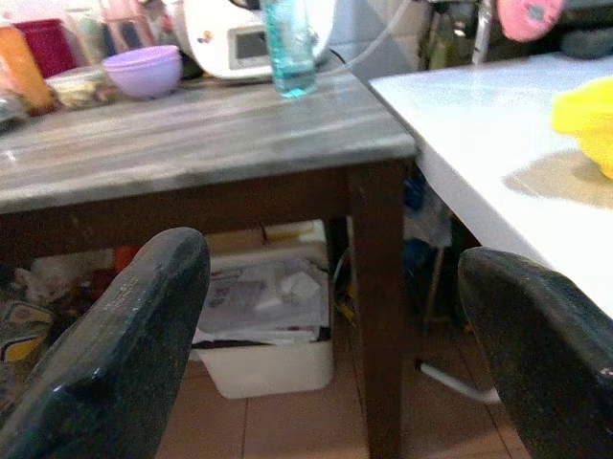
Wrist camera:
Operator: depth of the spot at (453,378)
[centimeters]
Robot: The camera is 88.7 centimetres from the spot at (453,378).
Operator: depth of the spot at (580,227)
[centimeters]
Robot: The camera is 22.9 centimetres from the spot at (580,227).
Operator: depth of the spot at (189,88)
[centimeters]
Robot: The camera is 78.8 centimetres from the spot at (189,88).
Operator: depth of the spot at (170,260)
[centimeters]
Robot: The camera is 7.9 centimetres from the spot at (170,260).
